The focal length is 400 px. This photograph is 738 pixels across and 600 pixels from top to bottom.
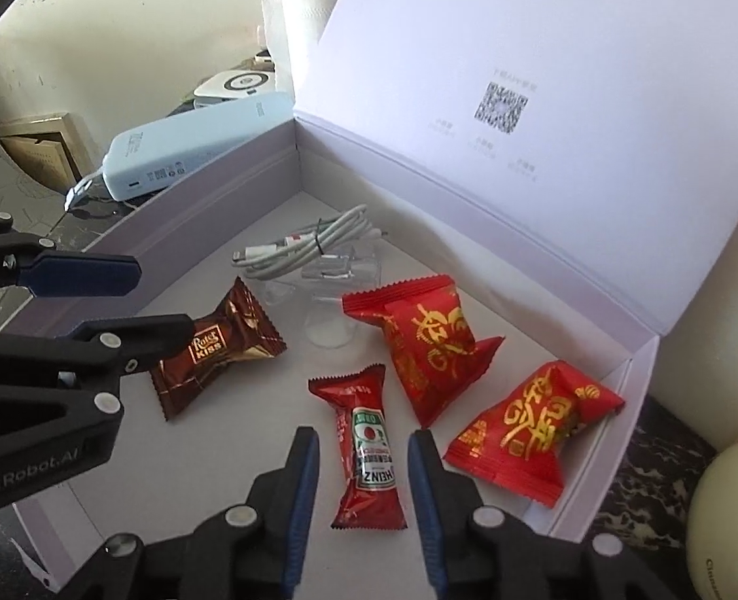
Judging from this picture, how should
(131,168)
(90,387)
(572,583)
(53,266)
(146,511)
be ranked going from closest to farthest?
(572,583), (90,387), (53,266), (146,511), (131,168)

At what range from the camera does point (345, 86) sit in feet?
0.62

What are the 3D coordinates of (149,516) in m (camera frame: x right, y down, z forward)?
(-0.096, 0.093, 0.138)

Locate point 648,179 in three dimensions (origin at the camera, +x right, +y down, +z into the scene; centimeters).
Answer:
(11.3, -5.1, 12.9)

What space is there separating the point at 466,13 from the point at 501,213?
0.10m

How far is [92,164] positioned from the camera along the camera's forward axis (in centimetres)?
66.2

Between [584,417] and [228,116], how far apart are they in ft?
0.97

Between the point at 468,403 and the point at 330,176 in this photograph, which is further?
the point at 330,176

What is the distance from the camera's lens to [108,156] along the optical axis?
246 millimetres

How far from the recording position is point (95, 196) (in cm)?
26.1

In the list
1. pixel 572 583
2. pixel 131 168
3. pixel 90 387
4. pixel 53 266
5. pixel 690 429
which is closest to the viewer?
pixel 572 583

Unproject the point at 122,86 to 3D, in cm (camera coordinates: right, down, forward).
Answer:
(-38.8, -35.2, 48.7)

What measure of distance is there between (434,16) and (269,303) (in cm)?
16.7

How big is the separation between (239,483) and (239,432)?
0.91 inches

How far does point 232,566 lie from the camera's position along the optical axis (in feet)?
0.20

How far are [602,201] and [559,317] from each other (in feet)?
0.20

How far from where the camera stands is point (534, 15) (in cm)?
13.2

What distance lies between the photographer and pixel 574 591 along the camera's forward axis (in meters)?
0.06

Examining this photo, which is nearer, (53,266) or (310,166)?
(53,266)

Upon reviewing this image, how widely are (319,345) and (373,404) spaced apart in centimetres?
4.5

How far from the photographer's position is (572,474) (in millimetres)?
132

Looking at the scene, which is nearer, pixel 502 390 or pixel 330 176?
pixel 502 390

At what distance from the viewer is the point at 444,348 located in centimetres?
15.5
